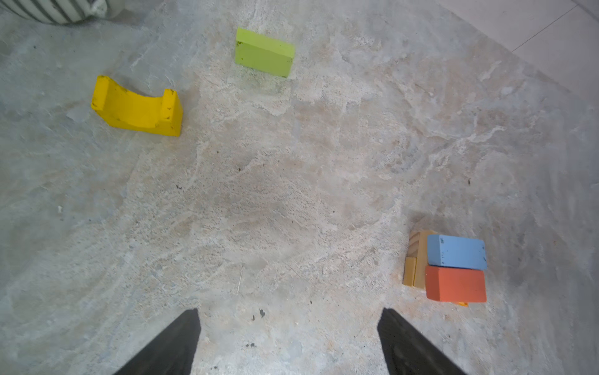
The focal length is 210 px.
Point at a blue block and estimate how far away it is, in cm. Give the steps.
Pixel: (452, 252)
Opposite edges: (427, 249), (485, 254)
Apparent size = sqrt((485 - 427)**2 + (254 - 249)**2) = 58 px
Actual size ~ 6.4 cm
Depth = focal length * actual size / apparent size = 210 * 6.4 / 58 = 23.2 cm
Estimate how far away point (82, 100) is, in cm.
18.9
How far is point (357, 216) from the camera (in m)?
0.241
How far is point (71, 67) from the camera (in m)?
0.191
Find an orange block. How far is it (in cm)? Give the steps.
Pixel: (452, 284)
Opposite edges: (425, 282), (485, 287)
Apparent size = sqrt((485 - 425)**2 + (287 - 282)**2) = 60 px
Actual size ~ 6.4 cm
Depth = focal length * actual size / apparent size = 210 * 6.4 / 60 = 22.4 cm
